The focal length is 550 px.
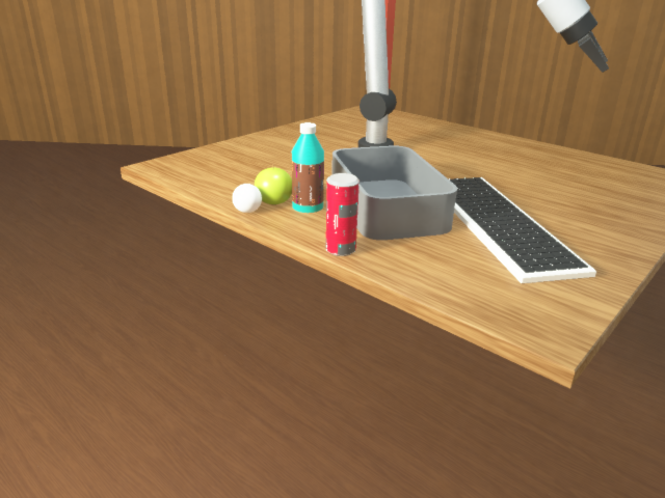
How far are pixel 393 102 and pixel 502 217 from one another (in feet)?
1.570

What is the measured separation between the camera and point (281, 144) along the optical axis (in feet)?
4.934

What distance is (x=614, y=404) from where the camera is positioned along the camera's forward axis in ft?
5.953

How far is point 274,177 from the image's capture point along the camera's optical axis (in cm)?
109.7

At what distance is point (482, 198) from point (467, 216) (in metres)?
0.098

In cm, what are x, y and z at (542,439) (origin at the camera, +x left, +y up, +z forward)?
(-63.5, -57.5, 167.4)

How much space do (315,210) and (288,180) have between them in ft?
0.267

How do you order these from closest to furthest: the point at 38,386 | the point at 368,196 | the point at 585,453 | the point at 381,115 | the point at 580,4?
the point at 368,196 → the point at 580,4 → the point at 381,115 → the point at 585,453 → the point at 38,386

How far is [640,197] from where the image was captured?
3.994 ft

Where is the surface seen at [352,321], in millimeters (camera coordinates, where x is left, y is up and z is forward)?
(-80, -286, 2198)

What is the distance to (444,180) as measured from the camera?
3.484ft

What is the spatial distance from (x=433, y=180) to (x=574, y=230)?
283mm

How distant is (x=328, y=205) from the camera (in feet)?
3.001

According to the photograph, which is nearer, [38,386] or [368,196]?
[368,196]

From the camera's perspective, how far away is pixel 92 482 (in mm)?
1504

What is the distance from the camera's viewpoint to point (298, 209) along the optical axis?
3.640ft

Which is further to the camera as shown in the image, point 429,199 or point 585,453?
point 585,453

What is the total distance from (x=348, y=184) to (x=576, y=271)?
1.286ft

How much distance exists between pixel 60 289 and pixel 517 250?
6.704 feet

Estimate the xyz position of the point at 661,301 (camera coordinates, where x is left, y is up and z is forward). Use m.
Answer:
(-1.407, -0.225, 2.374)

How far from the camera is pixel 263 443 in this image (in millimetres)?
1637

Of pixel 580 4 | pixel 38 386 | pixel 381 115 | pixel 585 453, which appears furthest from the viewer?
pixel 38 386

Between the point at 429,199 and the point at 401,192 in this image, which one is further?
the point at 401,192
